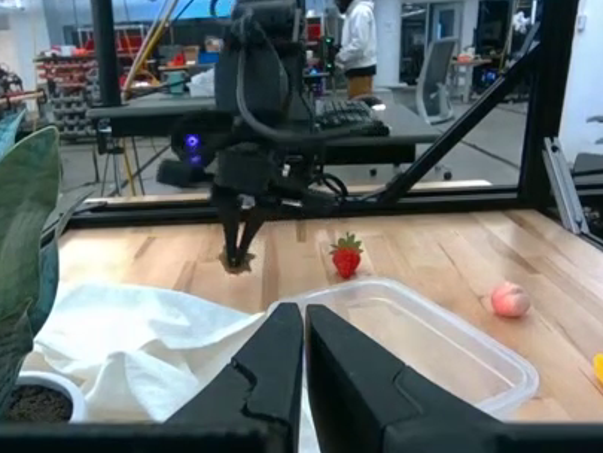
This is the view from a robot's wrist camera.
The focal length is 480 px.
Input: Not the pixel distance, the real one: how far is the point at <411, 263> from the point at <273, 37>, in mm? Leave out the unit.
Output: 313
Input: Estimate the real-world distance between the point at <118, 118> and the point at <526, 353>. Use mm. Leave out the unit.
Output: 956
Input: Give the depth of the point at <268, 289> relative to the camera. Use mm. Leave out the unit.
Output: 538
